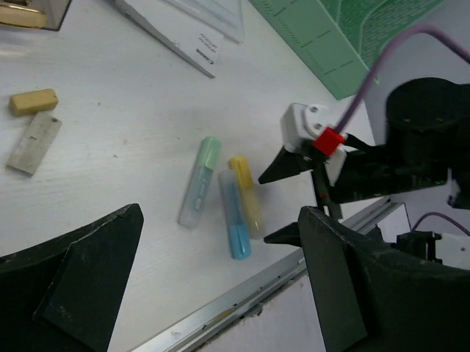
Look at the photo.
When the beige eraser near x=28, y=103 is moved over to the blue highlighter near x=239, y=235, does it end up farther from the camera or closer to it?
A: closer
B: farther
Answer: B
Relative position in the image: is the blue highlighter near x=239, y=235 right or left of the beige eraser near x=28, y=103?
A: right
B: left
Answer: A
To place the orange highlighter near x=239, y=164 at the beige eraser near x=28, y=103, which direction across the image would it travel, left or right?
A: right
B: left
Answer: B
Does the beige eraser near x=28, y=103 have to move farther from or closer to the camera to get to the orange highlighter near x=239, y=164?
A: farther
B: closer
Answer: A
